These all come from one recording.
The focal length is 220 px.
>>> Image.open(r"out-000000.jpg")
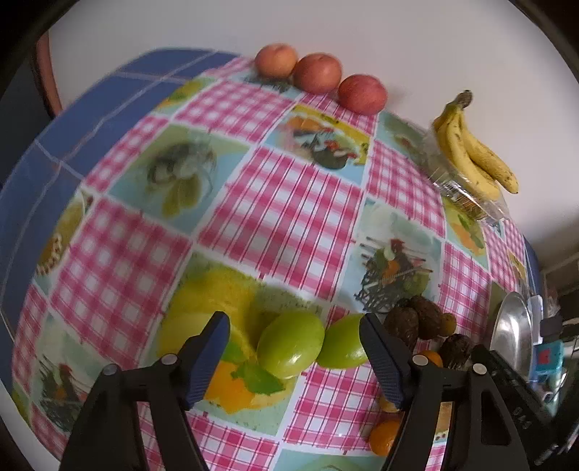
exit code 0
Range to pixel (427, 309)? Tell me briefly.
Around 173 mm.
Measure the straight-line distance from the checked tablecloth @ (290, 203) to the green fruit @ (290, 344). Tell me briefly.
126 mm
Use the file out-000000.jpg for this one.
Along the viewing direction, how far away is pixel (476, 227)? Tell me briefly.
276 mm.
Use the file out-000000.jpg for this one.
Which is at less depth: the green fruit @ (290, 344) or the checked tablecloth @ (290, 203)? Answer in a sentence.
The green fruit is nearer.
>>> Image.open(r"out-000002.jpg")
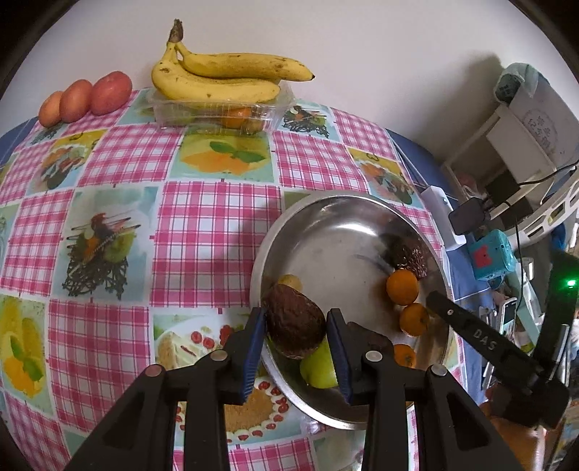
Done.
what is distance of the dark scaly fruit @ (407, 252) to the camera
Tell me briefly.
Maybe 226 mm.
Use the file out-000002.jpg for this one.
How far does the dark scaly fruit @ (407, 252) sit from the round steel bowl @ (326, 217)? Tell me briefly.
Approximately 101 mm.
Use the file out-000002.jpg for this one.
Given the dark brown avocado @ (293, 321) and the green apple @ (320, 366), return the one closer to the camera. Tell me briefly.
Closer: the dark brown avocado
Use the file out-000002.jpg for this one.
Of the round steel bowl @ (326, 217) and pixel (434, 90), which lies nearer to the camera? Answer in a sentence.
Pretty sure it's the round steel bowl @ (326, 217).
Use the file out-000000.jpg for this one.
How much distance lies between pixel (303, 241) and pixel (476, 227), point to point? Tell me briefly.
309 mm
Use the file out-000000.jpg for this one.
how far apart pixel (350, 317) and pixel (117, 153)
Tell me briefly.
Roughly 295 mm.
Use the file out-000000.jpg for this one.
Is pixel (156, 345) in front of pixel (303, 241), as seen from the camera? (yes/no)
Yes
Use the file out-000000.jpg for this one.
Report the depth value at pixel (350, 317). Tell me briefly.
Close to 153 mm.
